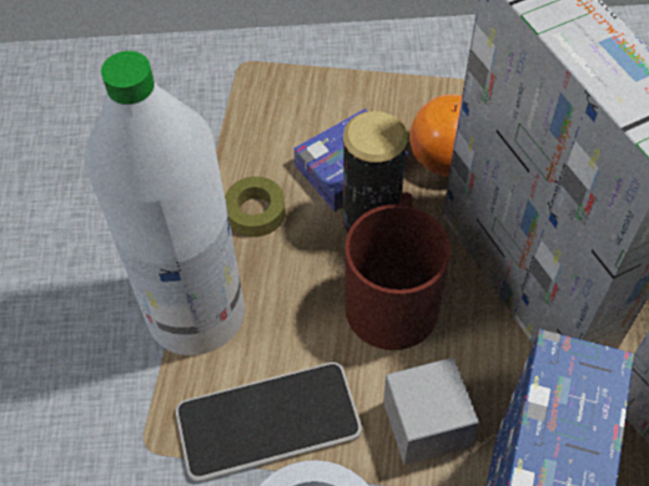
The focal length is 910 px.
**Please tell me the depth of pixel column 566, row 251 as seen from the camera. Give it in cm. Answer in a sentence.**
The range from the camera to pixel column 566, row 251 is 66.0 centimetres.

**Please tell me the depth of the can at column 372, row 163 as seen from the camera. Give it in cm. Answer in a sentence.**
The range from the camera to the can at column 372, row 163 is 73.2 centimetres.

**Please tell me the depth of the cube at column 429, row 410 as seen from the camera. Give it in cm. Answer in a sentence.**
The range from the camera to the cube at column 429, row 410 is 69.4 centimetres.

**Please tell me the depth of pixel column 612, row 465 as seen from the camera. Give it in cm. Answer in a sentence.**
The range from the camera to pixel column 612, row 465 is 53.1 centimetres.

**Please tell me the depth of pixel column 320, row 127 as seen from the camera. Give it in cm. Answer in a sentence.**
The range from the camera to pixel column 320, row 127 is 91.6 centimetres.

**Please tell me the depth of pixel column 60, row 315 as seen from the camera. Give it in cm. Answer in a sentence.**
The range from the camera to pixel column 60, row 315 is 80.7 centimetres.

**camera to the phone at column 267, row 421 longer than camera to pixel column 608, row 97? Reply YES or NO.**
YES.

